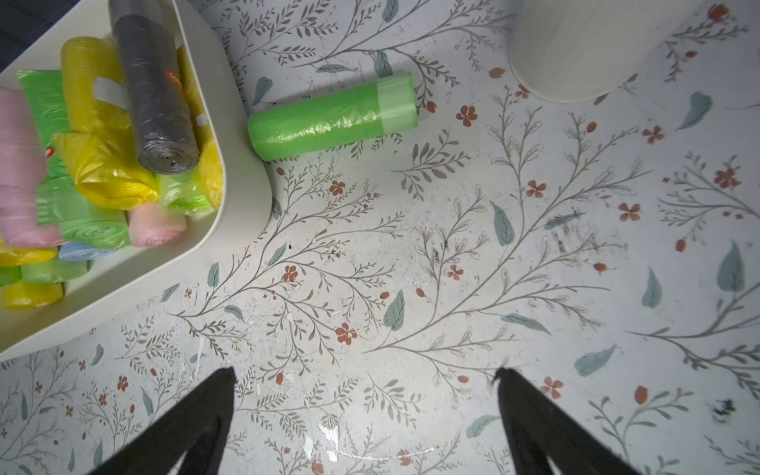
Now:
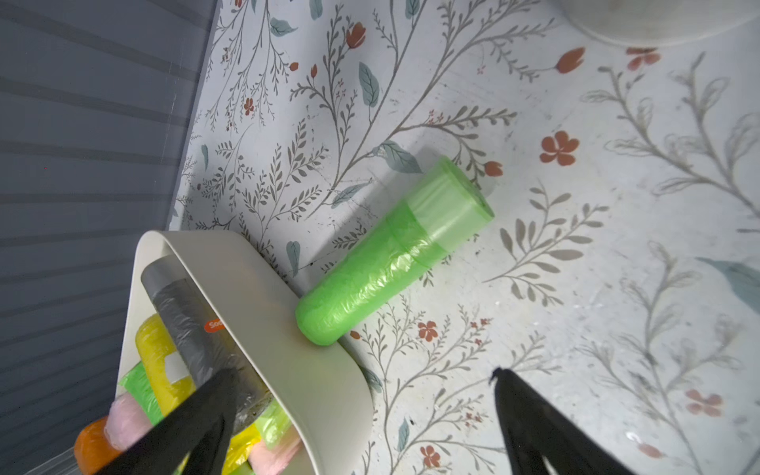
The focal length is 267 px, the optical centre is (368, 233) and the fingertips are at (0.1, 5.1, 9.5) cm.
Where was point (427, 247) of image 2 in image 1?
[373, 120]
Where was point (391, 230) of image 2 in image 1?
[357, 94]
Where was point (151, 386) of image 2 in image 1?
[64, 94]
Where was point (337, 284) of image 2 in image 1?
[298, 110]
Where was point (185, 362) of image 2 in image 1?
[128, 86]
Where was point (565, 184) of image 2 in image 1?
[459, 136]
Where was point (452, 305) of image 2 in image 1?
[362, 177]
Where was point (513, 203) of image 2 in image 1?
[430, 132]
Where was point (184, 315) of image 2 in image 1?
[148, 48]
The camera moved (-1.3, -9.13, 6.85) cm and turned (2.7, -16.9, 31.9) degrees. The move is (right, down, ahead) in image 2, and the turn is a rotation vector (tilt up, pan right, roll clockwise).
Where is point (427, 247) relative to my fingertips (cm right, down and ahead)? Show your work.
In image 1: (373, 120)
Lens distortion: small, but non-square pixels can throw off triangulation
Depth ≈ 14.3 cm
Right of the camera = (x − centre x) × depth ÷ focal length = (427 − 368) × 14.3 ÷ 267 = 3.2 cm
Down from the camera = (y − centre y) × depth ÷ focal length = (247 − 233) × 14.3 ÷ 267 = 0.7 cm
From the fingertips = (right, down, depth) − fingertips = (3.2, 0.7, 14.3) − (0.1, 5.1, 9.5) = (3.1, -4.4, 4.8) cm
Between the fingers? no
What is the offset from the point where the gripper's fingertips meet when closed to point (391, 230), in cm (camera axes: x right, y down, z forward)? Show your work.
In image 1: (357, 94)
Lens distortion: small, but non-square pixels can throw off triangulation
Depth ≈ 15.4 cm
Right of the camera = (x − centre x) × depth ÷ focal length = (391 − 368) × 15.4 ÷ 267 = 1.3 cm
Down from the camera = (y − centre y) × depth ÷ focal length = (230 − 233) × 15.4 ÷ 267 = -0.2 cm
From the fingertips = (right, down, depth) − fingertips = (1.3, -0.2, 15.4) − (0.1, 5.1, 9.5) = (1.2, -5.3, 5.9) cm
Between the fingers? no
